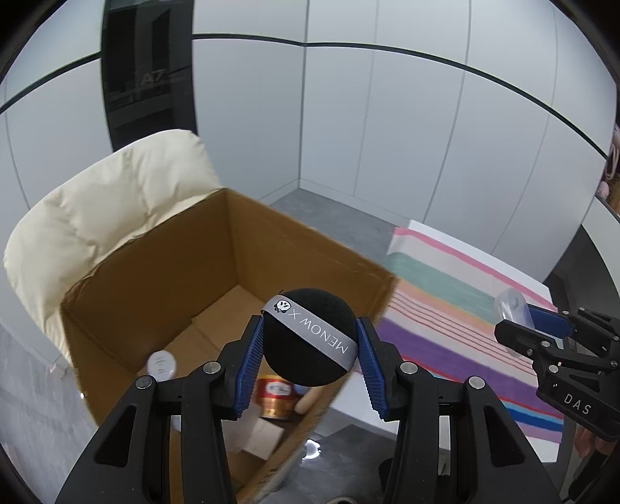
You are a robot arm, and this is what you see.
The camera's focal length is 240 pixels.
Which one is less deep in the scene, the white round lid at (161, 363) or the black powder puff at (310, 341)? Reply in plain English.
the black powder puff
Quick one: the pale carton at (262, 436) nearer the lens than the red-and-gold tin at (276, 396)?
Yes
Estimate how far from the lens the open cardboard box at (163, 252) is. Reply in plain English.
28.1 cm or so.
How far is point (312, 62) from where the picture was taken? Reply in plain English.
103.7 cm.
